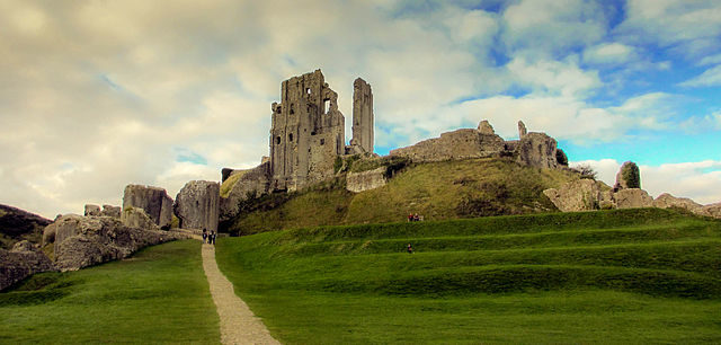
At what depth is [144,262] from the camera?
85.2 ft

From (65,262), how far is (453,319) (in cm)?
2012

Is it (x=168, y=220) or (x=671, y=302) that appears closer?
(x=671, y=302)

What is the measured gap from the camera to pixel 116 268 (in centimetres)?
2336

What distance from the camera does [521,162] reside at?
41.9 metres

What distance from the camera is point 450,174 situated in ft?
140

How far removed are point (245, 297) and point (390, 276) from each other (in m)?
5.99

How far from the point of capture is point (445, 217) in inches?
1435

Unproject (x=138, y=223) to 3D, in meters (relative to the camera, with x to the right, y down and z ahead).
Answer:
(-17.63, 4.06, 36.38)

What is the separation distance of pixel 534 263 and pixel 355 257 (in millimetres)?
8575

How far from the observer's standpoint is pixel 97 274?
21328 millimetres

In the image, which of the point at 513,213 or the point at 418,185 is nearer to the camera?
the point at 513,213

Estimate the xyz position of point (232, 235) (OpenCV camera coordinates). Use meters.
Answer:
(-14.40, 7.04, 51.72)

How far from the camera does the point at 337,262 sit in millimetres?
23078

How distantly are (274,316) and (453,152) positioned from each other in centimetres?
3487

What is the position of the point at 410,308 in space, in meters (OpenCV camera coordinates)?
(1.68, 4.54, 15.36)

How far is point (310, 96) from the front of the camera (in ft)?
209

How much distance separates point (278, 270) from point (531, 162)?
92.9ft

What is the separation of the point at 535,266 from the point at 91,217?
25.8m

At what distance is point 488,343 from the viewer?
34.0 ft

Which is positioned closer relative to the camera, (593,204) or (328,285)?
(328,285)

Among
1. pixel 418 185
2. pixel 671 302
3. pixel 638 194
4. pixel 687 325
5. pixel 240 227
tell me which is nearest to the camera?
pixel 687 325

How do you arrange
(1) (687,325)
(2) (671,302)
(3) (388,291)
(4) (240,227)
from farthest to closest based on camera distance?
(4) (240,227) > (3) (388,291) > (2) (671,302) > (1) (687,325)
